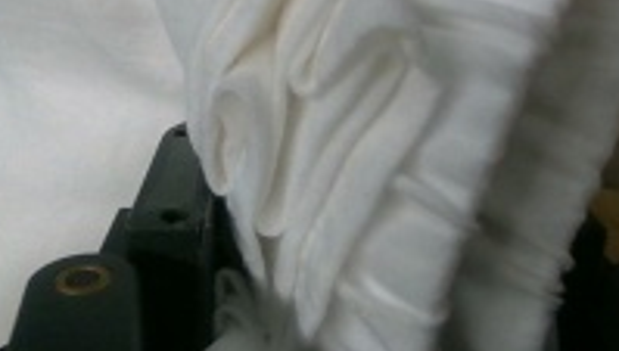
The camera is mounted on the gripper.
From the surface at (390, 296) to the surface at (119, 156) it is 7.0 centimetres.
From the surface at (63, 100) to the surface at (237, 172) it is 6.4 centimetres.
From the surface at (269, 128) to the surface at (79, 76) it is 6.6 centimetres.
